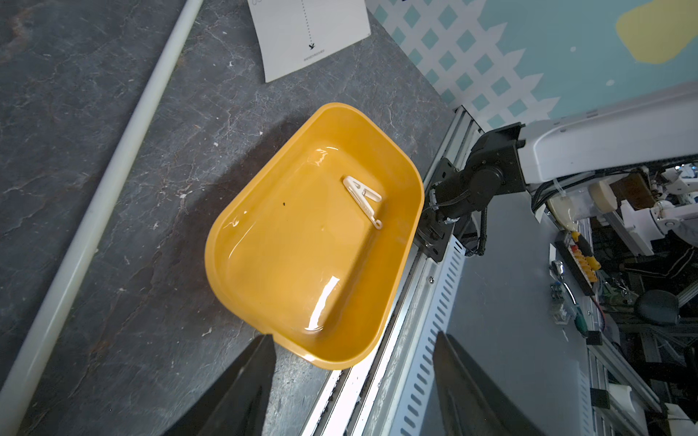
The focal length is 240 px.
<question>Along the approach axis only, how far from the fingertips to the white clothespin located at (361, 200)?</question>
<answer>Roughly 23.2 centimeters.</answer>
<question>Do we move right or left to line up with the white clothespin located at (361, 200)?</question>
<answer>From what I can see, right.</answer>
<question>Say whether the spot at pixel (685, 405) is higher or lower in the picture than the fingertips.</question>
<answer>The spot at pixel (685, 405) is lower in the picture.</answer>
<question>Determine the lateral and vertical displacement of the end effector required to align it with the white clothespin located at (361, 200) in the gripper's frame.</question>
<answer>The gripper should go 1.3 centimeters right and 4.6 centimeters down.</answer>
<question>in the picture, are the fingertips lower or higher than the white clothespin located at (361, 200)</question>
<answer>The fingertips are lower in the picture.</answer>
